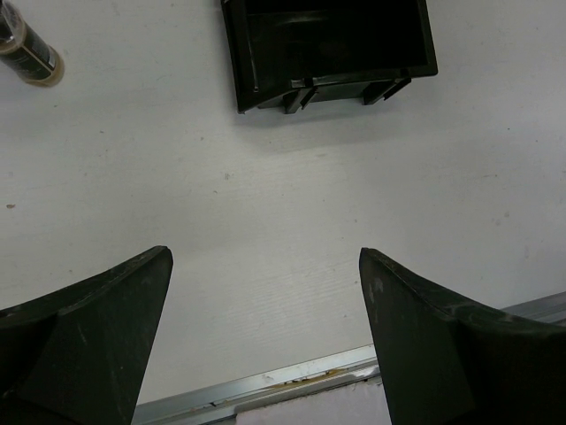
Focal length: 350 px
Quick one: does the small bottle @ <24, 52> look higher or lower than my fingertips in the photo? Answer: The small bottle @ <24, 52> is higher in the photo.
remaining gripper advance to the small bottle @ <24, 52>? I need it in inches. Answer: The approach-axis offset between the TCP and the small bottle @ <24, 52> is 7.4 inches.
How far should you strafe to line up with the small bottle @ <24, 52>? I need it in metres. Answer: The TCP must translate sideways to align with the small bottle @ <24, 52>, by 0.195 metres left.
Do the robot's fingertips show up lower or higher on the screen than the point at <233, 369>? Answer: In the picture, the robot's fingertips appear higher than the point at <233, 369>.
